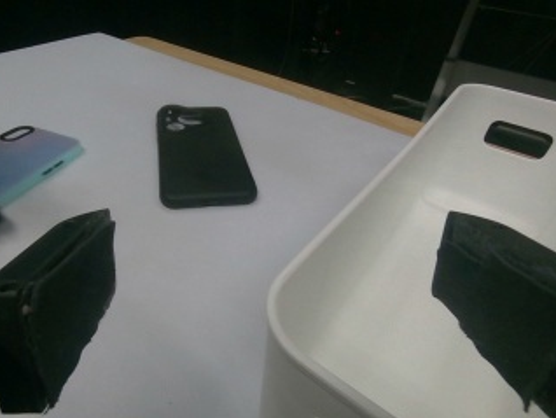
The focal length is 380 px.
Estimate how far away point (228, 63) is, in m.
0.628
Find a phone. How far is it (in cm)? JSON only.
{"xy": [203, 158], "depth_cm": 33.4}
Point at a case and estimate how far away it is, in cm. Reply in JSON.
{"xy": [18, 158], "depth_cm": 33.3}
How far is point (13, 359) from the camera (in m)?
0.064
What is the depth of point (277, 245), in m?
0.269
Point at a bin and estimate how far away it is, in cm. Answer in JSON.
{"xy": [406, 263], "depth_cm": 25.8}
